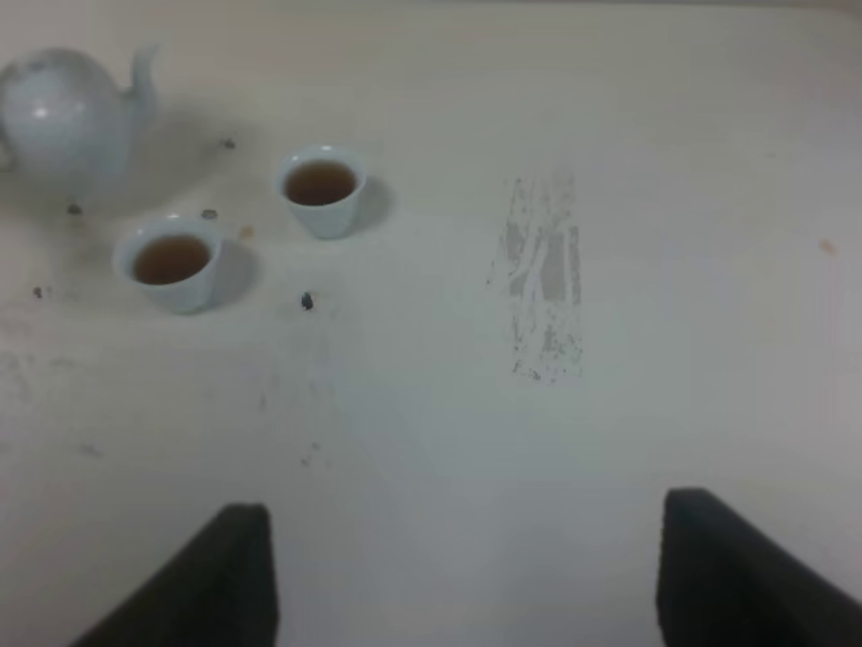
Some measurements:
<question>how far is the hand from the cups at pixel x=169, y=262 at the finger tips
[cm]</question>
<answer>I'd put it at 39 cm.</answer>
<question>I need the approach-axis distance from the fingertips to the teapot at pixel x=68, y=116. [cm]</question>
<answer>The teapot at pixel x=68, y=116 is 34 cm ahead.</answer>
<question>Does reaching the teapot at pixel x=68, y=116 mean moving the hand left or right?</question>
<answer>Left, as far as I can tell.</answer>
